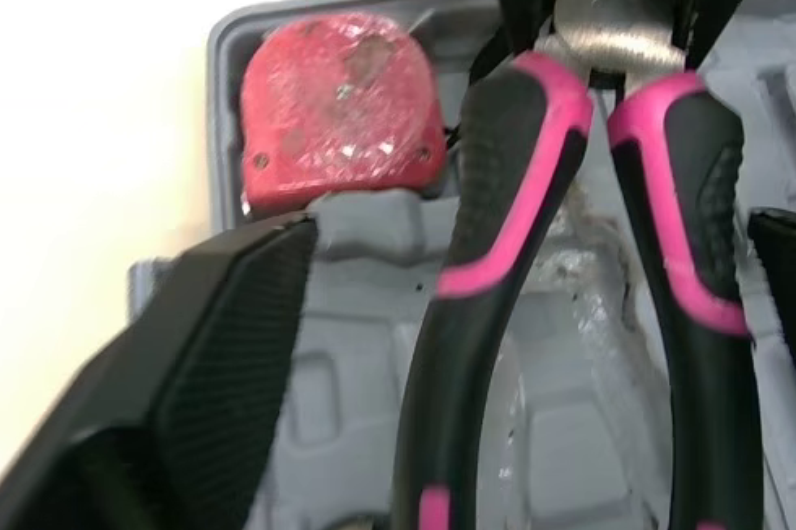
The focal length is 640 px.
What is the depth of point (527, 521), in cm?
16.7
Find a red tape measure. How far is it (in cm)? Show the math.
Pixel: (341, 114)
Edge pixels: (240, 123), (436, 91)
Span in the image = sqrt((436 - 240)^2 + (123 - 91)^2) = 199 px
True span ≈ 5.9 cm
Depth = focal length * true span / span in the image = 640 * 5.9 / 199 = 19.0 cm
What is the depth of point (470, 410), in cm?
9.0
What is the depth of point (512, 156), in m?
0.103
